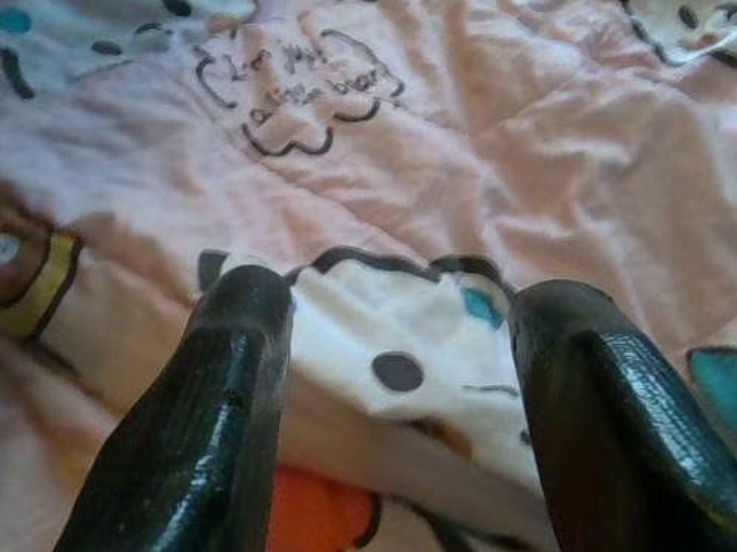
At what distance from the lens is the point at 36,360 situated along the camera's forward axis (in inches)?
9.43

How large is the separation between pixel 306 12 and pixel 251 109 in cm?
14.6

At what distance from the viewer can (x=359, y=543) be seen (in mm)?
226

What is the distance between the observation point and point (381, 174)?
349 mm

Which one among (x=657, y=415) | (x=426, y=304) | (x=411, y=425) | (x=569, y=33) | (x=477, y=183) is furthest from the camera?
(x=569, y=33)

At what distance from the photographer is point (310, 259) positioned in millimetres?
295

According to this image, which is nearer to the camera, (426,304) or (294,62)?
(426,304)

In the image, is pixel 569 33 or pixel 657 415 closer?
pixel 657 415

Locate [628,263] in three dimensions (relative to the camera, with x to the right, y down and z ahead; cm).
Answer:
(13.8, -0.7, 32.2)

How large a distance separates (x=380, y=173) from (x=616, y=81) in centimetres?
15.8

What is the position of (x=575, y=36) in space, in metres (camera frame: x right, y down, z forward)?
(0.165, -0.192, 0.477)

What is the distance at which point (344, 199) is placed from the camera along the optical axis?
33.5cm

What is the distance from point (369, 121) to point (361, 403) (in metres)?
0.215

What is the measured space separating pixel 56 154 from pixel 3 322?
0.300ft

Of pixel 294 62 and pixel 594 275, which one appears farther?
pixel 294 62

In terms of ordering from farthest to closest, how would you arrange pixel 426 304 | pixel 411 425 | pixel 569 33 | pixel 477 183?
pixel 569 33
pixel 477 183
pixel 426 304
pixel 411 425

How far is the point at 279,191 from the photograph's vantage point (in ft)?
1.078

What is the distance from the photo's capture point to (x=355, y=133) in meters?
0.369

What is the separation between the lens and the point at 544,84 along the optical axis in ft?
1.250

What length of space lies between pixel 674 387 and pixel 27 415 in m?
0.238

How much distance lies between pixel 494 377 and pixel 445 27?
0.291 metres

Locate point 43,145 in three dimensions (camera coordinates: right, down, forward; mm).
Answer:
(-161, -65, 291)

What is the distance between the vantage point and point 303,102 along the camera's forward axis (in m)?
0.380
